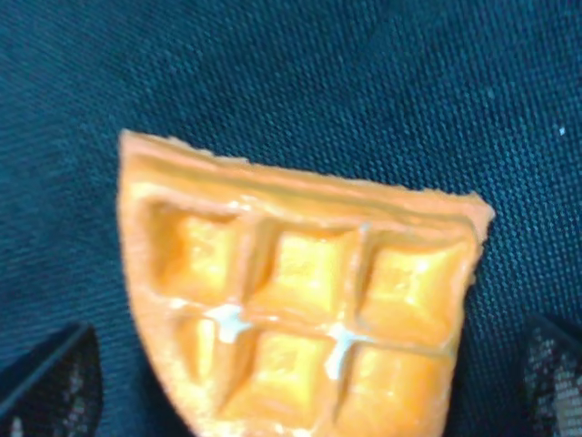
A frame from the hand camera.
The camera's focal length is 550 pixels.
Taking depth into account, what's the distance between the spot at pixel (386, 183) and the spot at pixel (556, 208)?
around 4.3 centimeters

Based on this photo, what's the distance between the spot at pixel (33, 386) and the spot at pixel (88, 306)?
around 4.6 centimeters

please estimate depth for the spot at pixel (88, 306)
around 14.5 centimeters

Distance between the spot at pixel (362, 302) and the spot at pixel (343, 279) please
around 0.7 centimeters

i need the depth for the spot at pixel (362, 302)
around 11.6 centimeters

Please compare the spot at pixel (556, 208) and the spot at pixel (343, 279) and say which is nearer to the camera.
the spot at pixel (343, 279)

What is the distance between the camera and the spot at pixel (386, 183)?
around 14.0 centimeters

